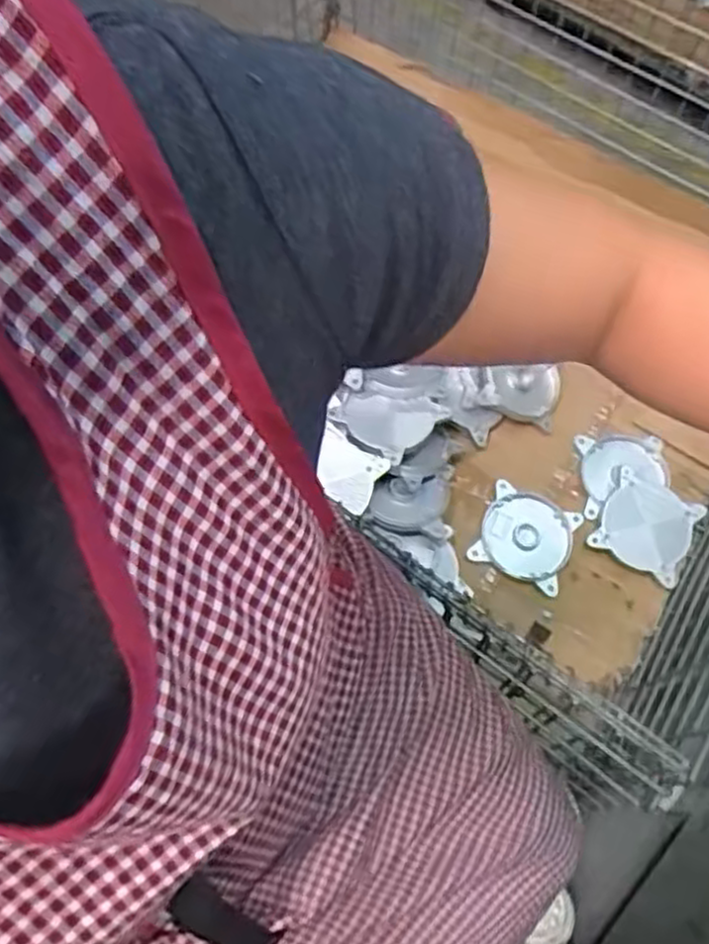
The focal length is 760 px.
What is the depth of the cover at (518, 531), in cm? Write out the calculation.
Endpoints: (482, 519), (569, 557)
Physical size ~ 14.8 cm
Size in the image = sqrt((569 - 482)**2 + (557 - 519)**2) = 95 px
Distance = focal length * physical size / size in the image = 760 * 14.8 / 95 = 118.4 cm
